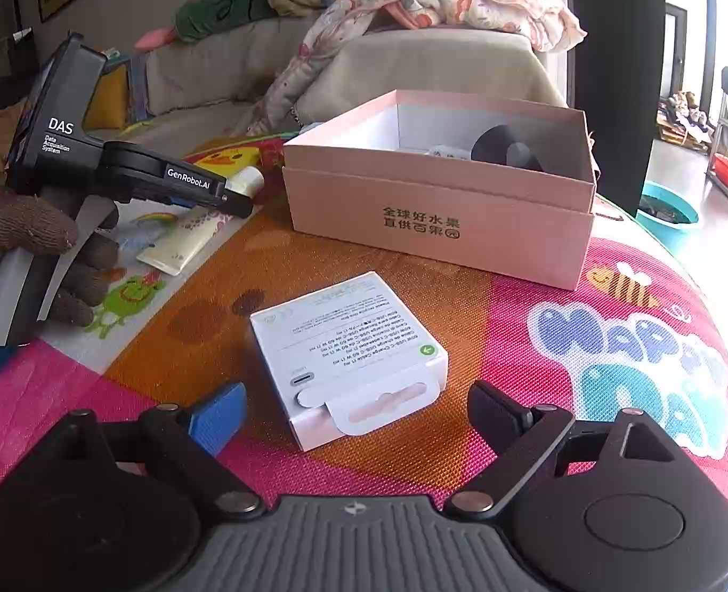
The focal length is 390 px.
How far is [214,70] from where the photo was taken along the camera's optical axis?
1134mm

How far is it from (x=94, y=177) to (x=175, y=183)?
0.165 ft

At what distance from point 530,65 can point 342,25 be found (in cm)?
25.6

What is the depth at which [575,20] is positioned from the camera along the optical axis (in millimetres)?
444

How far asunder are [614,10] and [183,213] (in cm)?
99.3

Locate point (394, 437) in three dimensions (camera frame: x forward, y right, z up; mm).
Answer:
(154, 13, -57)

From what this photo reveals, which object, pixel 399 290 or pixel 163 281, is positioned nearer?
pixel 399 290

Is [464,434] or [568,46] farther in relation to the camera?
[568,46]

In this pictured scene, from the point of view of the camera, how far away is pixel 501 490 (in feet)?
0.192

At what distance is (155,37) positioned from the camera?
3.713 feet

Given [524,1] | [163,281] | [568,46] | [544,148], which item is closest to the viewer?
[163,281]

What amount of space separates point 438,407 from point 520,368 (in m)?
0.045

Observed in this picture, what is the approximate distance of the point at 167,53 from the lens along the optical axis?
1142 mm

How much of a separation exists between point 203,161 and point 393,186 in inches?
12.69

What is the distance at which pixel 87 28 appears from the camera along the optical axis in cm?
134.5

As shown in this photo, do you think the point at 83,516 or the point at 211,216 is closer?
the point at 83,516

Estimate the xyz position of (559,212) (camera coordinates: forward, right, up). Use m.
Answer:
(0.188, 0.103, 0.044)

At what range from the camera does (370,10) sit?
0.429 m

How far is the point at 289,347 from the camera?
165 mm

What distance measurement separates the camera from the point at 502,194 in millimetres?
199

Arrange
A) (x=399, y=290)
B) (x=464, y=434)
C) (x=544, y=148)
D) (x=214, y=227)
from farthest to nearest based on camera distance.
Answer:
(x=544, y=148), (x=214, y=227), (x=399, y=290), (x=464, y=434)

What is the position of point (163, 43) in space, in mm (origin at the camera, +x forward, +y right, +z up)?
(1144, -758, 958)

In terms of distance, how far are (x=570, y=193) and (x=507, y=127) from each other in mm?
146
